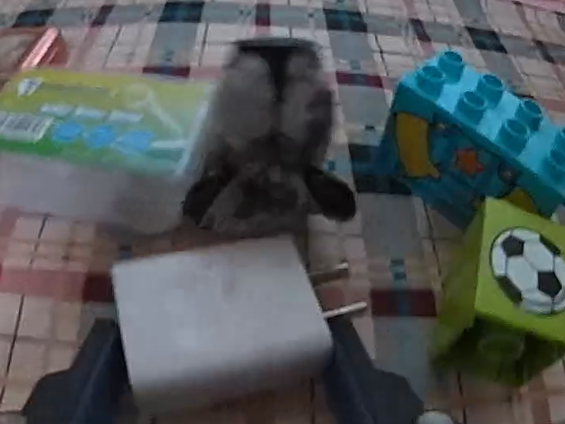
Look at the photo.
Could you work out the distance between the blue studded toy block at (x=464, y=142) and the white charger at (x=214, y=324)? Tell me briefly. About 3.6 inches.
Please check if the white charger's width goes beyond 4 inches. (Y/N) N.
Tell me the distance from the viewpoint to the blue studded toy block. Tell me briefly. Roughly 5.2 inches from the viewpoint.
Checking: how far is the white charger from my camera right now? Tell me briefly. Roughly 4.1 inches.
